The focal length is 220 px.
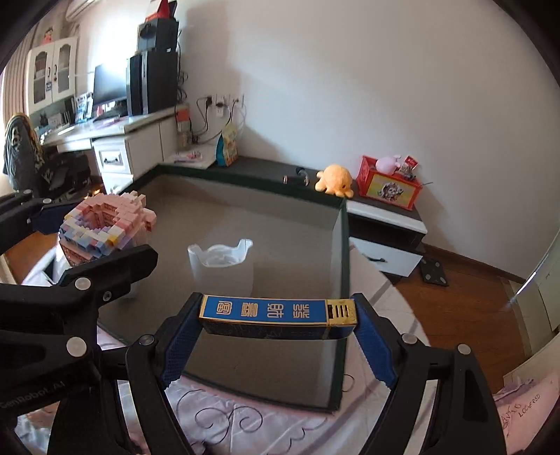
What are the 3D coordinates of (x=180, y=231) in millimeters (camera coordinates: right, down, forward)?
(-120, -10, 253)

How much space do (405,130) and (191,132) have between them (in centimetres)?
126.7

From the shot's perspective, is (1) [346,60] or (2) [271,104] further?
(2) [271,104]

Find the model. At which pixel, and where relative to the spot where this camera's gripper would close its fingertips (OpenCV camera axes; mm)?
(104, 228), offset (-86, -42, -47)

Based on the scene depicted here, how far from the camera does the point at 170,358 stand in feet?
0.22

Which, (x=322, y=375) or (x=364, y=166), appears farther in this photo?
(x=364, y=166)

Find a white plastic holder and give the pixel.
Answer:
[222,266]

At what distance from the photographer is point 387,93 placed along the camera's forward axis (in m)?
0.83

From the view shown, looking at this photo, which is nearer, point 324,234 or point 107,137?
point 324,234

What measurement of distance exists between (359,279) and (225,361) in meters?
0.17

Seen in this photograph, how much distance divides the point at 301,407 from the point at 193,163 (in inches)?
44.31

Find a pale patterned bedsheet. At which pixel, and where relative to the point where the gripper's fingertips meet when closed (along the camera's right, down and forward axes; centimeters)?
(252,422), offset (-1.9, 10.0, -1.2)

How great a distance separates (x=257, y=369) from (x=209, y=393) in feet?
0.15

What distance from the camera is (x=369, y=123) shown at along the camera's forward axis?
96.7 cm

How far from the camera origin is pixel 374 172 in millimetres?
951

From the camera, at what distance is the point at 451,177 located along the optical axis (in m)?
1.00

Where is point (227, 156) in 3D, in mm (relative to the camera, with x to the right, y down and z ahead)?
(-264, -455, 1101)

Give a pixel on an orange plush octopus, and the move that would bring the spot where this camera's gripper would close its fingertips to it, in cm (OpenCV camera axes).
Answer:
[333, 180], offset (26.6, -31.3, 81.8)

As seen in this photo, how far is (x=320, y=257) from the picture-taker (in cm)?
25.0

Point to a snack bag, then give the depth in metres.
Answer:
(228, 145), 1.069 metres

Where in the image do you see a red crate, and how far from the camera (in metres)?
(389,183), 0.963 metres

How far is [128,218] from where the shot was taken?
0.09 metres

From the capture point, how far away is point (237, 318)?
0.315 ft
